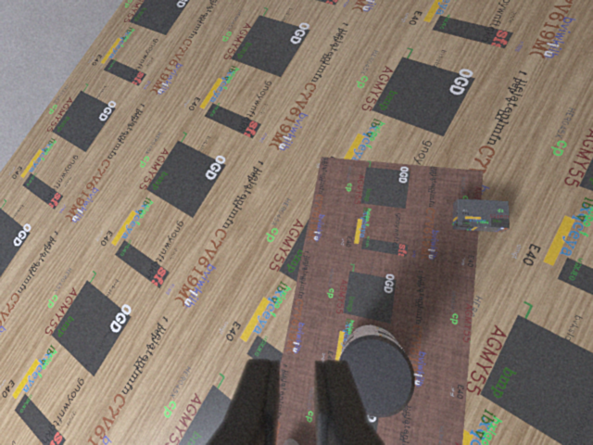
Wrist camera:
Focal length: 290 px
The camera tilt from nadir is 19°.
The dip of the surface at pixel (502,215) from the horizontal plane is 0°.
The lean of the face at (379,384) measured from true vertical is 90°.
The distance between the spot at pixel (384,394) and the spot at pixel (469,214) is 24.6 cm.
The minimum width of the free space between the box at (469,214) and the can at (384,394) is 16.5 cm.
